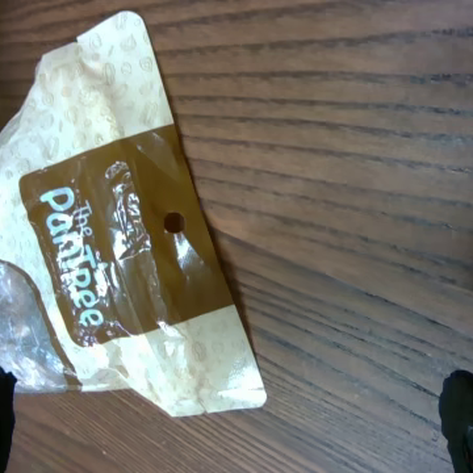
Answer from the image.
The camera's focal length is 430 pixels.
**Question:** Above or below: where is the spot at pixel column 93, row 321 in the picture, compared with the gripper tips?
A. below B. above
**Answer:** B

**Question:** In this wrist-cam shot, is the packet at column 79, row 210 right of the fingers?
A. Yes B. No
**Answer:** B

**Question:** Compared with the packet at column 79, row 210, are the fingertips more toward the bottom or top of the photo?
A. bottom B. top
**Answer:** A

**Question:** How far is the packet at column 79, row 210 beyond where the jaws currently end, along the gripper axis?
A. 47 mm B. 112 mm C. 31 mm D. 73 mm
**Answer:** D

